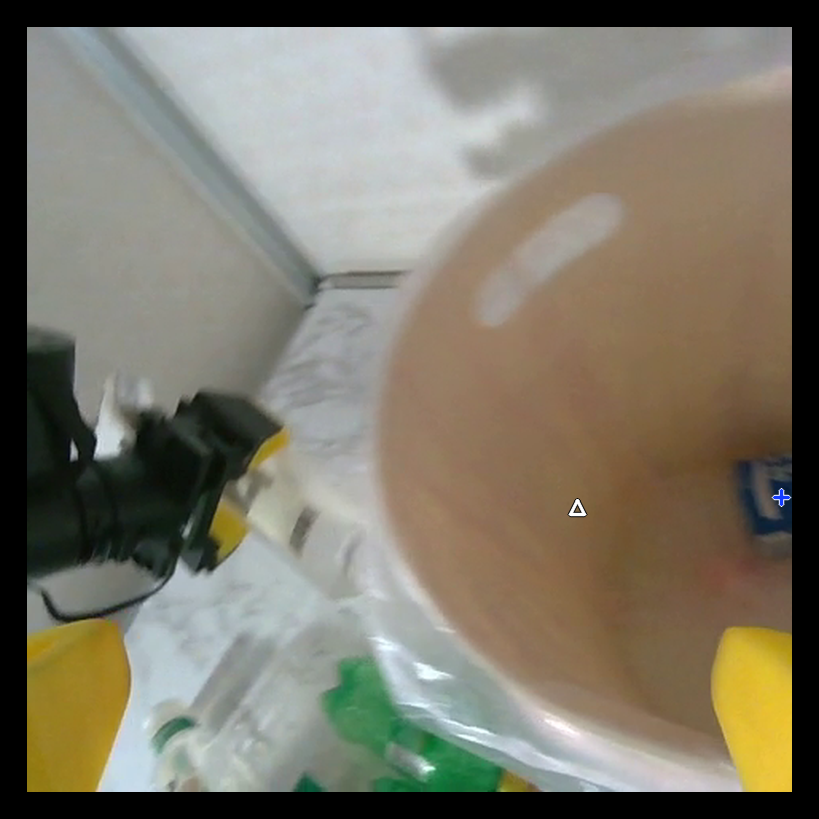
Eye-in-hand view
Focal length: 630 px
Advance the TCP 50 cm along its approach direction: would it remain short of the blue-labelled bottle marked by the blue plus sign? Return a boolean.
false

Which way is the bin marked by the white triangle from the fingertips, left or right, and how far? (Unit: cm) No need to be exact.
10 to the right

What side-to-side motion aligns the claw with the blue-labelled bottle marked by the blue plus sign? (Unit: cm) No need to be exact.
22 to the right

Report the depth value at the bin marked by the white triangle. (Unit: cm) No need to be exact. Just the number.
41

